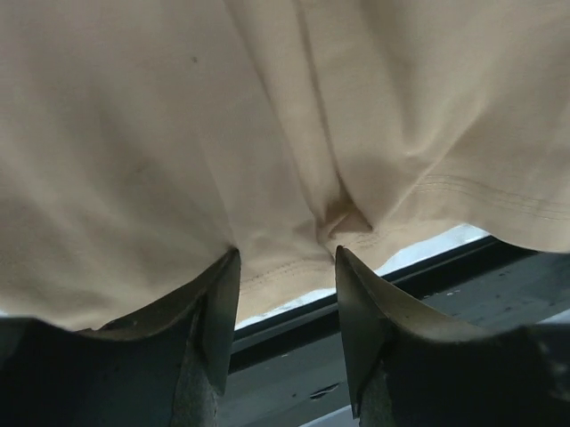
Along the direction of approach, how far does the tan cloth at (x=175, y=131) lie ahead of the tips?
0.3 inches
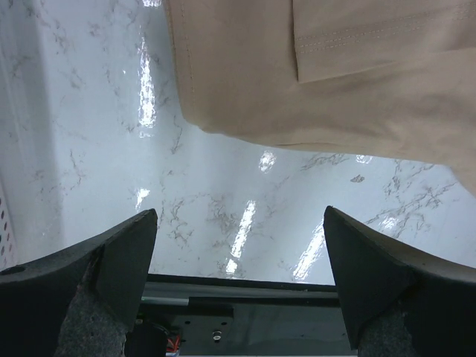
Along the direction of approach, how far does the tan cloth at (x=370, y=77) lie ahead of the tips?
3.5 inches
